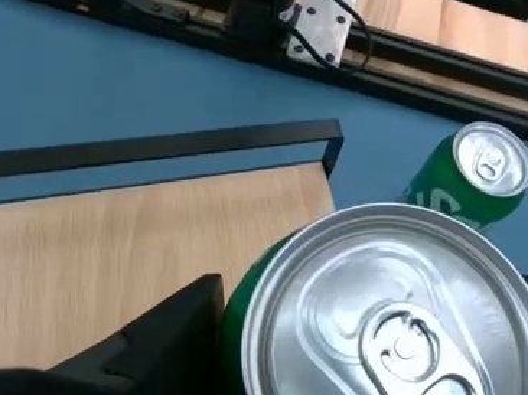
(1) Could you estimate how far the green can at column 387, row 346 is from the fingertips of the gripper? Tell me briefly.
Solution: About 2.6 cm straight-line.
